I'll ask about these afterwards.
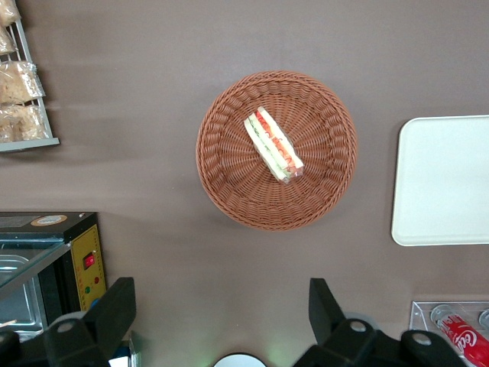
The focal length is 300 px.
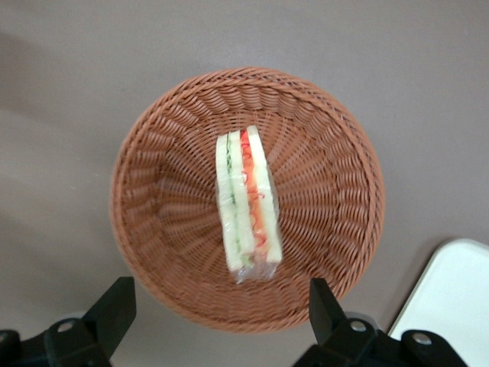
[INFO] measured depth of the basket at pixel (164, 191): 0.360 meters.
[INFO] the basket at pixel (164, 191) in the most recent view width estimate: 0.288 meters.
